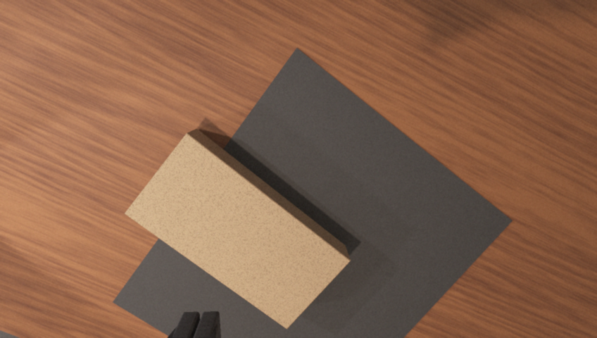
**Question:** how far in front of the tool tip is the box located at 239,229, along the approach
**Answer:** 259 mm.

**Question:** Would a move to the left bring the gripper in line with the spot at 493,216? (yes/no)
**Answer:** No.

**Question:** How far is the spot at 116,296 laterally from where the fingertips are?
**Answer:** 185 mm to the left.

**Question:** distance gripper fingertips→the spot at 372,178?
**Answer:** 324 mm.

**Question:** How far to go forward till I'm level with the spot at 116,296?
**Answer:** 298 mm.

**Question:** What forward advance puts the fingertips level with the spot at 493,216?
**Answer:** 299 mm.

